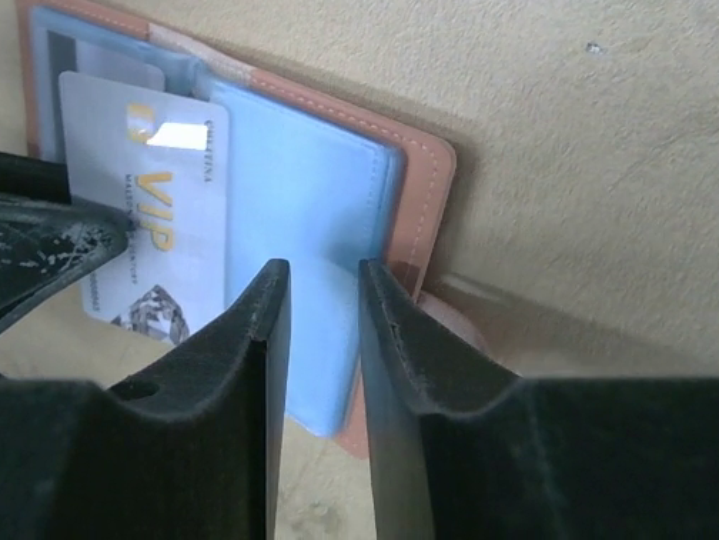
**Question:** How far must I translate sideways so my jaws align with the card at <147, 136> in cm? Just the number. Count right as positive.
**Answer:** -4.9

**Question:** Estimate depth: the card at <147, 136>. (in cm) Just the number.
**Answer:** 17.3

